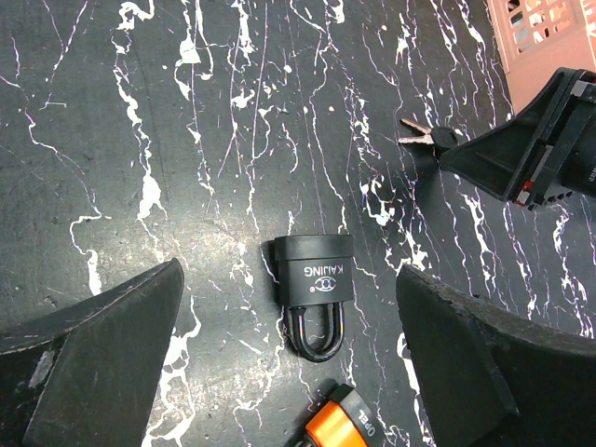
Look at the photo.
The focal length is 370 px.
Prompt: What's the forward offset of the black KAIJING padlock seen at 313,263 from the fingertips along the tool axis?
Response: about 0.058 m

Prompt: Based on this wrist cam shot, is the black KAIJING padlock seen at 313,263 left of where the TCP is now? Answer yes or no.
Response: no

